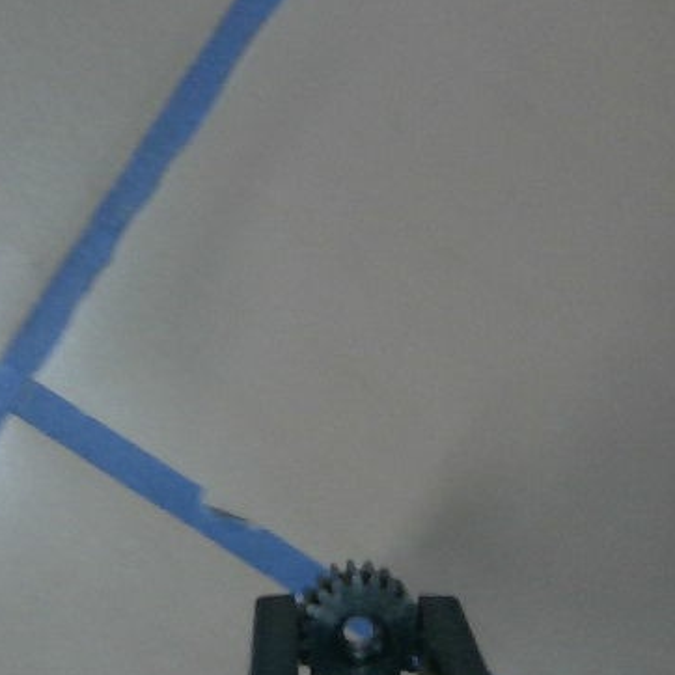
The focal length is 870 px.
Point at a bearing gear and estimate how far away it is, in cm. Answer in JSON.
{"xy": [357, 618], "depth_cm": 14.7}
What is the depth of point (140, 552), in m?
0.217
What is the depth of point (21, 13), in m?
0.214
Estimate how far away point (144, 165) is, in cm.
21.5
